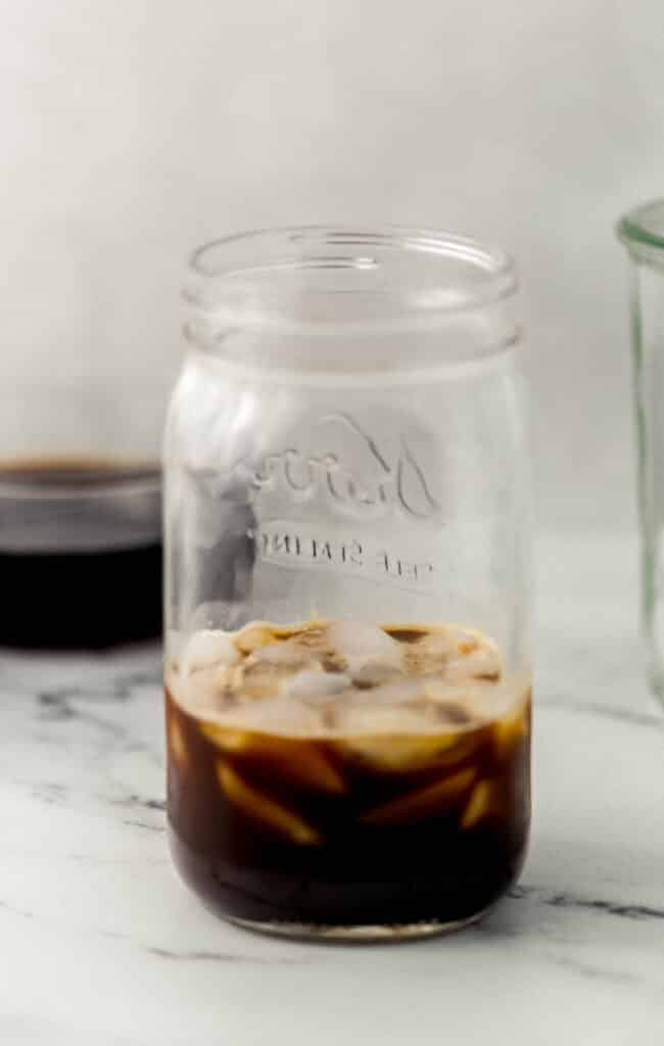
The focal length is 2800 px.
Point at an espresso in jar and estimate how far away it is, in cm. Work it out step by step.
Location: (348, 774)
Endpoints: (170, 761), (527, 787)
Apparent span = √((527 − 170)² + (787 − 761)²) = 358 px
Physical span ≈ 9.2 cm
Distance from the camera = focal length × physical span / apparent span = 2800 × 9.2 / 358 = 72.0 cm
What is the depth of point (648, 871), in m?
0.770
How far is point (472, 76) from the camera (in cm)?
97.5
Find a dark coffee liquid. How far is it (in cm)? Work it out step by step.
Location: (345, 839)
Endpoints: (170, 820), (524, 839)
Apparent span = √((524 − 170)² + (839 − 820)²) = 355 px
Physical span ≈ 9.1 cm
Distance from the camera = focal length × physical span / apparent span = 2800 × 9.1 / 355 = 71.8 cm
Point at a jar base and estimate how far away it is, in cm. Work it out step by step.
Location: (358, 930)
Endpoints: (228, 921), (483, 917)
Apparent span = √((483 − 228)² + (921 − 917)²) = 255 px
Physical span ≈ 6.6 cm
Distance from the camera = focal length × physical span / apparent span = 2800 × 6.6 / 255 = 72.5 cm
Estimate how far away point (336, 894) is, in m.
0.716
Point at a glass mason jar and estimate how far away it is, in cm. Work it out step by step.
Location: (347, 582)
Endpoints: (347, 232), (347, 933)
Apparent span = 933 − 232 = 701 px
Physical span ≈ 18.4 cm
Distance from the camera = focal length × physical span / apparent span = 2800 × 18.4 / 701 = 73.5 cm
